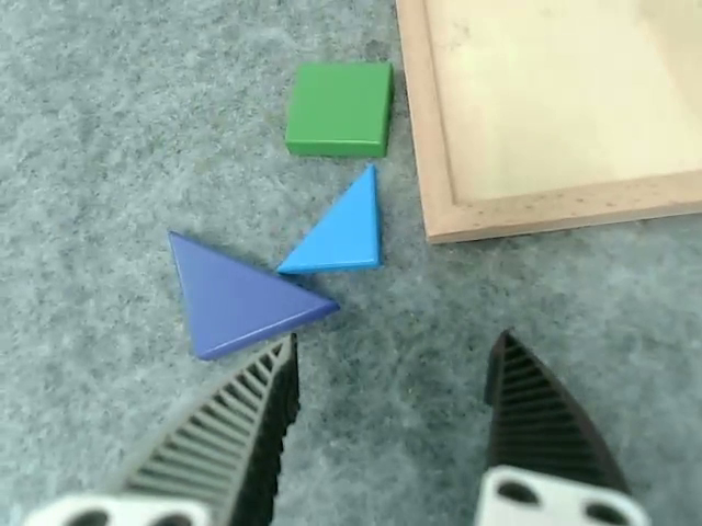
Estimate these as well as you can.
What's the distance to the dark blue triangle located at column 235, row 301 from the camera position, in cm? 16.1 cm.
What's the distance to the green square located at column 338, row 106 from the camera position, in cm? 17.8 cm.
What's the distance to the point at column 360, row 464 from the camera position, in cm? 15.5 cm.
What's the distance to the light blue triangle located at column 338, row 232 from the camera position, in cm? 16.5 cm.
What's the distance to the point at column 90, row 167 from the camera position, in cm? 19.7 cm.
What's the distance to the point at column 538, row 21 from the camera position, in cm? 18.0 cm.
